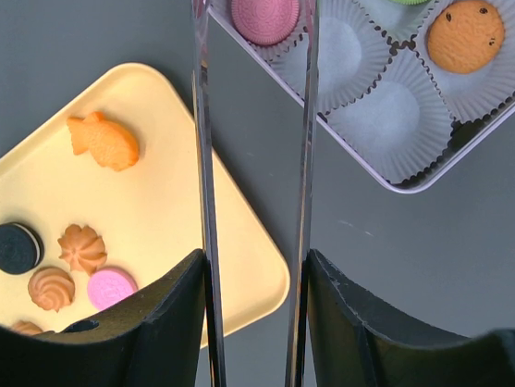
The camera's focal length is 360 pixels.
Q: Seen from the wrist camera, should the robot steer its gripper left or right to retreat from the black cookie at (16,246)?
A: right
Q: If your gaze crosses the photo side to side and lands on the black cookie at (16,246) earlier than the pink cookie at (263,7), which edge is it heading toward, right or left?
A: right
Q: If the items were numbered upward starting from the bottom of the picture, which of the pink cookie at (263,7) or the black cookie at (16,246) gets the smaller number?
A: the black cookie
